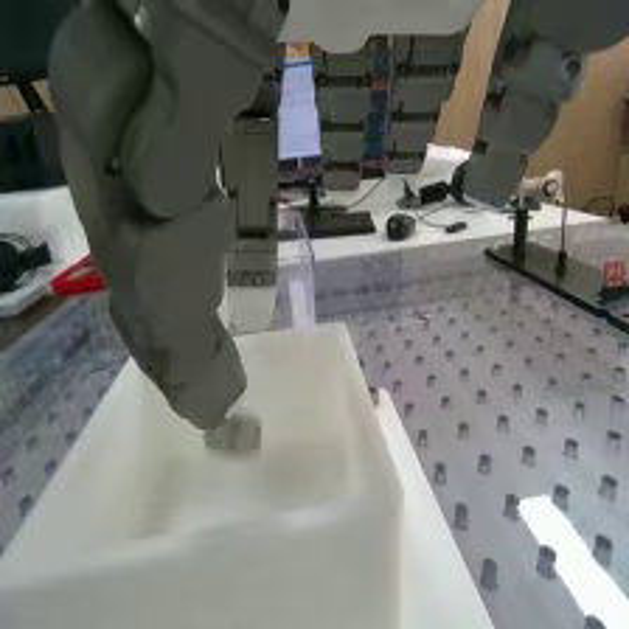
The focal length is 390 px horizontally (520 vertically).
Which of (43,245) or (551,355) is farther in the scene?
(43,245)

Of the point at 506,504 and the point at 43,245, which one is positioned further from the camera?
the point at 43,245

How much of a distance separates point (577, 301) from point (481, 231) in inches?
21.70

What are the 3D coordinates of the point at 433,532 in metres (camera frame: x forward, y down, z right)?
(0.161, 0.069, 0.048)

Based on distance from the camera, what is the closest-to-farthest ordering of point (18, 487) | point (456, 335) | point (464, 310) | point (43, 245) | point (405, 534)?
1. point (405, 534)
2. point (18, 487)
3. point (456, 335)
4. point (464, 310)
5. point (43, 245)

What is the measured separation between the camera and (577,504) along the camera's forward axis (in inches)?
6.70

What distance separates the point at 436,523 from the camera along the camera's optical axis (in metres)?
0.164

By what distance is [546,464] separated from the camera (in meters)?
0.192

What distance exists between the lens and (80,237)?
1.048 m

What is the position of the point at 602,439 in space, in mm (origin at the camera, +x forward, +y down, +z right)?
(202, 51, 151)

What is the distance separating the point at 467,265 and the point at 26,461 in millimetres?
440

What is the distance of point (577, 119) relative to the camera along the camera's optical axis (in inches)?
106.91

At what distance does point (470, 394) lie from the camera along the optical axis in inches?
9.71

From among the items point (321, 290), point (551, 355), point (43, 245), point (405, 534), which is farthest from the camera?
point (43, 245)

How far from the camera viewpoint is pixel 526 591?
141mm

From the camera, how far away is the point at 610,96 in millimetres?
2720

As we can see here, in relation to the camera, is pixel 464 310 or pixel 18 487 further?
pixel 464 310

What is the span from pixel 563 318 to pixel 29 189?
1.179 metres

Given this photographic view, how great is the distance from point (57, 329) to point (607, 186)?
357.0 centimetres

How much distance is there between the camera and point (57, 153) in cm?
102.9

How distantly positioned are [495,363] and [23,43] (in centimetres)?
133.2

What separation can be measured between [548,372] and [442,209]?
2.957ft

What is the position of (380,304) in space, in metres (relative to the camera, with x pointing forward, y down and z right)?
(0.385, -0.006, 0.062)
